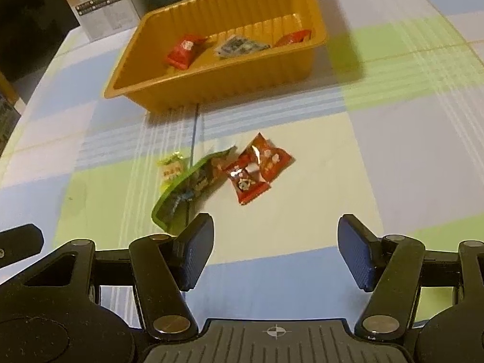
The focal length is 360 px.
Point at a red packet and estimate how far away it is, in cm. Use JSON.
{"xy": [272, 160], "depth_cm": 33.3}
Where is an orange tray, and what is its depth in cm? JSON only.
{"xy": [262, 9], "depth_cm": 51.8}
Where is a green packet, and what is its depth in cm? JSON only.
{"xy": [169, 213], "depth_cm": 31.0}
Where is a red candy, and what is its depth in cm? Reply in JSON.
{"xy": [182, 54], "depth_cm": 49.8}
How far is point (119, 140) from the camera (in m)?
0.43
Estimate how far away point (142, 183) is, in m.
0.37
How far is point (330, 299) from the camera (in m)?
0.24
